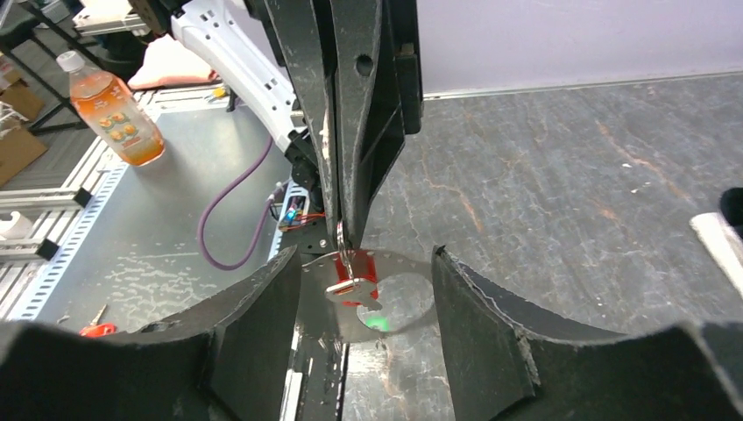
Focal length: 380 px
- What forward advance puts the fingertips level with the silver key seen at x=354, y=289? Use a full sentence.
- Along the gripper's pointing direction, the silver key seen at x=354, y=289 lies ahead of the fingertips by 0.006 m.
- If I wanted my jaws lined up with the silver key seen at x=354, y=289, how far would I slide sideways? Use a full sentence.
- The lateral shift required before the jaws line up with the silver key seen at x=354, y=289 is 0.006 m left.
